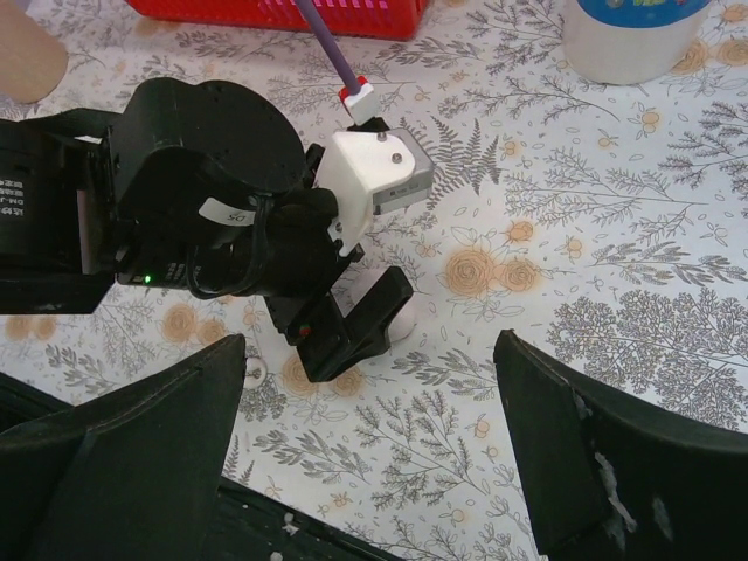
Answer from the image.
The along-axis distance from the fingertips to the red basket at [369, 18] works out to 41 cm.
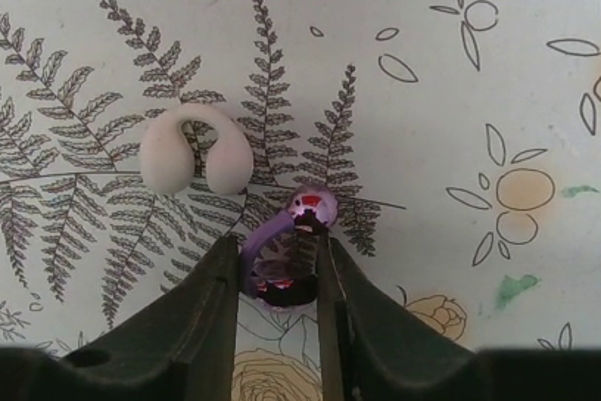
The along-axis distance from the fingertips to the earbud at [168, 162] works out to 1 cm.
